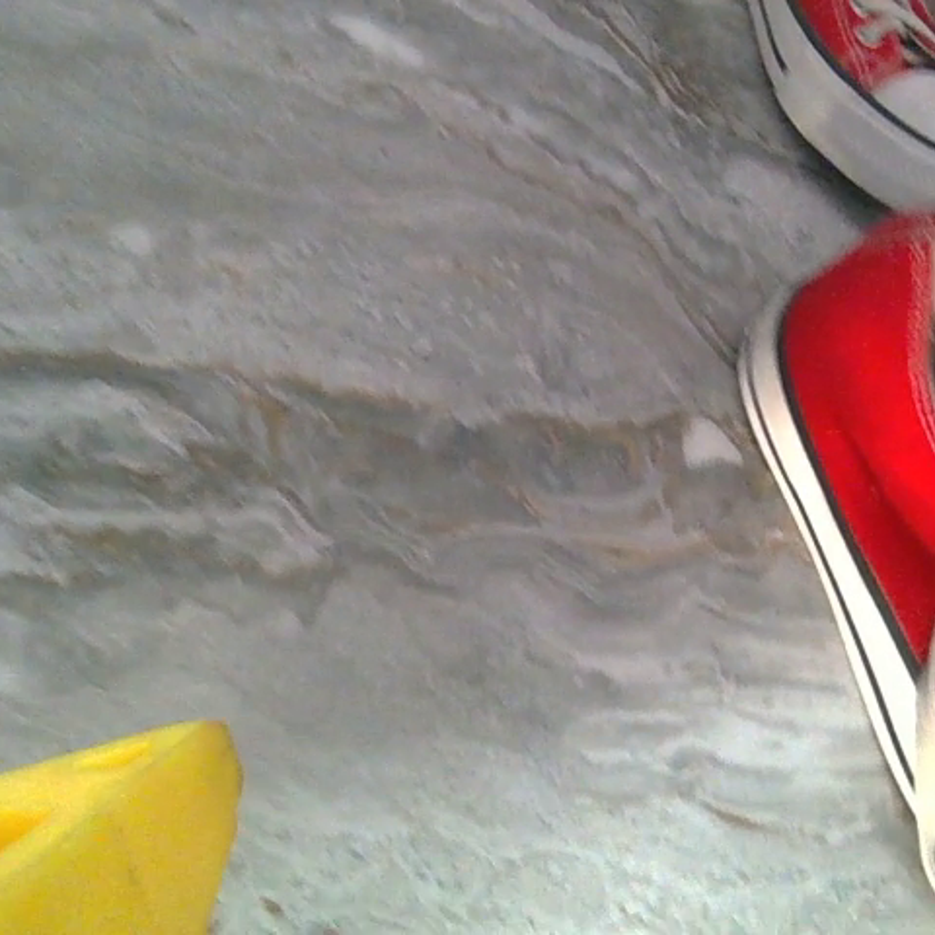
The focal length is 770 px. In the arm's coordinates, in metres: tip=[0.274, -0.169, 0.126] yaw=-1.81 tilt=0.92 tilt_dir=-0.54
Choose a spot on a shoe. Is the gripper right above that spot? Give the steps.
Shoe: pixel (869, 82)
Going straight down, the gripper lands at: (422, 778)
Offset right in the image ≈ 0.142 m
Offset up in the image ≈ 0.248 m
Image right, in the arm's axes = (cos(yaw), sin(yaw)) = (cos(-1.81), sin(-1.81)) = (-0.237, -0.972)
Image up, in the arm's axes = (-sin(yaw), cos(yaw)) = (0.972, -0.237)
Move = offset right * image right + offset up * image up = 0.142 * (-0.237, -0.972) + 0.248 * (0.972, -0.237) = (0.207, -0.197) m
Target = tip + move = (0.274, -0.169) + (0.207, -0.197) = (0.481, -0.366) m
Distance to move = sqrt(0.207^2 + (-0.197)^2) = 0.286 m
Lined up (within 0.02 m)? 0.286 >= 0.02, so no
